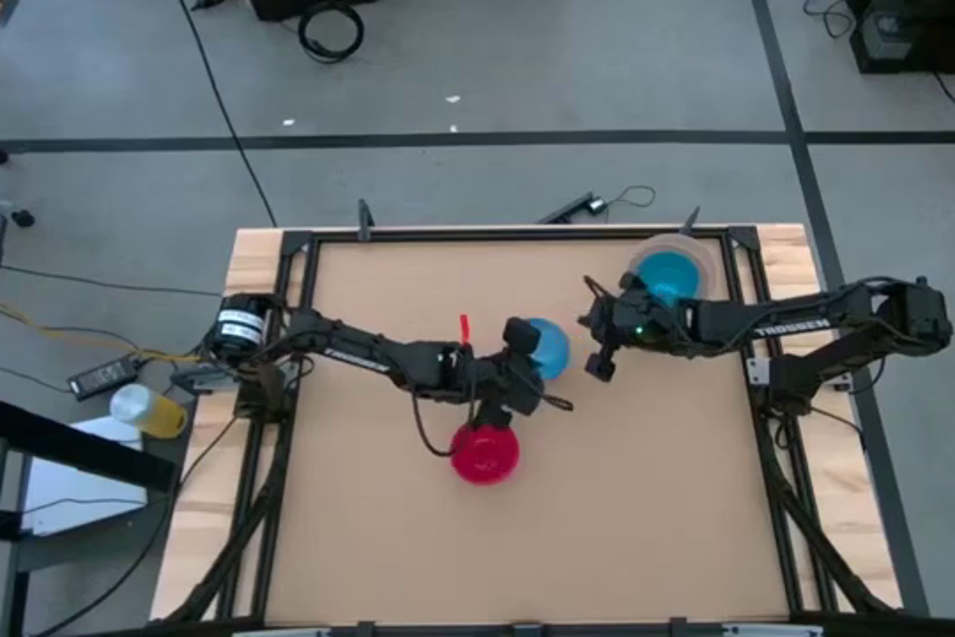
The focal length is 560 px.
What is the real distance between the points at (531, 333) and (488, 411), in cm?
16.2
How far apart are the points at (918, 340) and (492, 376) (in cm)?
52.5
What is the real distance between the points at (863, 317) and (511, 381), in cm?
44.5
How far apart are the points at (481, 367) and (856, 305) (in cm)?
47.7
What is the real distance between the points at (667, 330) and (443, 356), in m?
0.324
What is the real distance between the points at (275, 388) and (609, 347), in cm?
54.4
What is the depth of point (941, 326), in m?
0.668
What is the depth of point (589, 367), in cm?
90.1
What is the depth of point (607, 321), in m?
0.868
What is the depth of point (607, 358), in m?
0.907
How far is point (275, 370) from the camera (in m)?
0.916
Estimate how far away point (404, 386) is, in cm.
78.6
